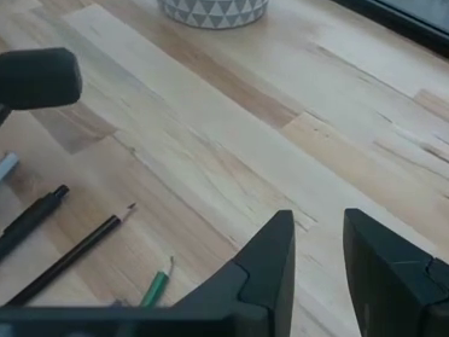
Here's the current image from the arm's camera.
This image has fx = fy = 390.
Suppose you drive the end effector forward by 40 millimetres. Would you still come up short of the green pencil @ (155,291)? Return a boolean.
true
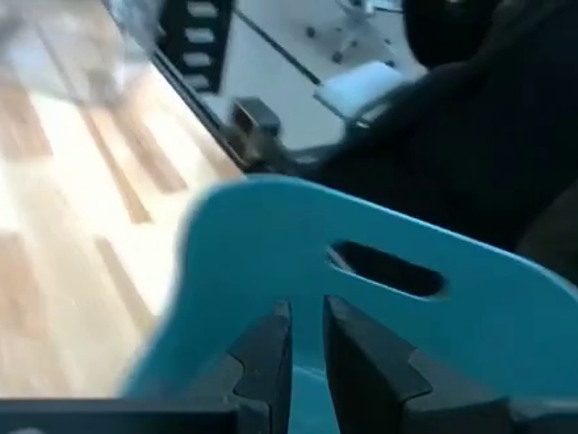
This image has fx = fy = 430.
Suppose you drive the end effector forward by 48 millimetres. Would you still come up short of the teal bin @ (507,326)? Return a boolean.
true
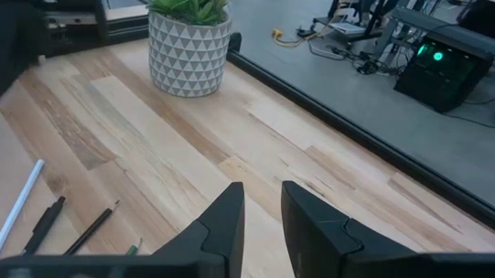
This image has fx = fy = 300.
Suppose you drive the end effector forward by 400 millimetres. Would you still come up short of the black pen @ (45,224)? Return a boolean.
false
